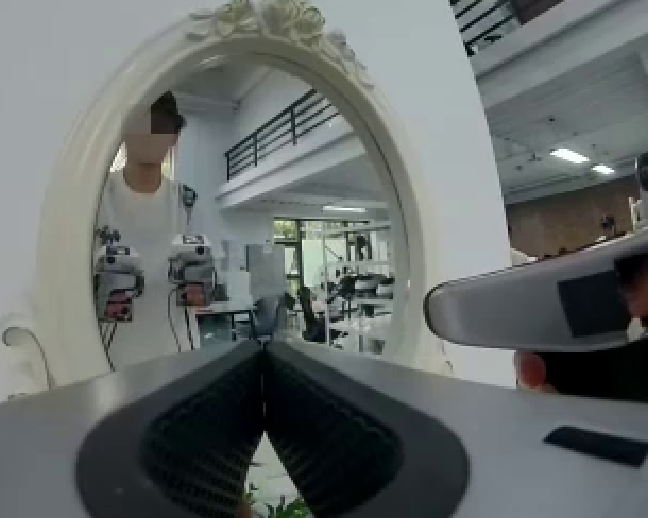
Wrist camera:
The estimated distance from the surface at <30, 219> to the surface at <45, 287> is 6 cm.
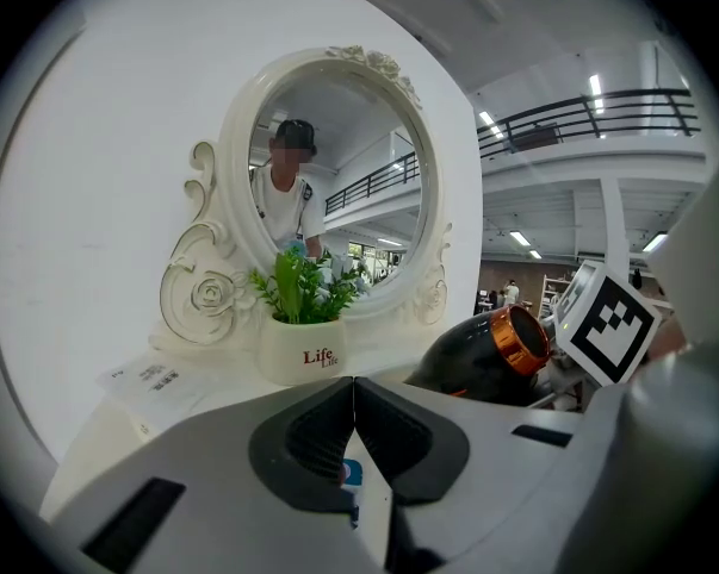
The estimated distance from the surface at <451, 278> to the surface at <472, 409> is 56 cm.
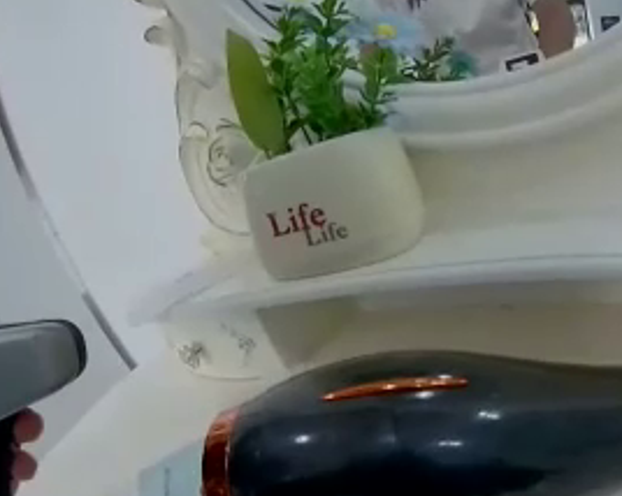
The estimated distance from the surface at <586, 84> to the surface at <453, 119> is 9 cm.
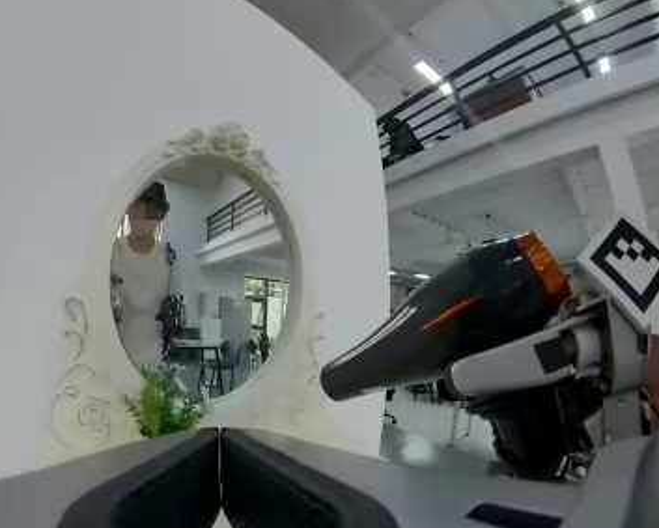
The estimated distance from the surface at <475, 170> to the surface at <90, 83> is 314 cm.
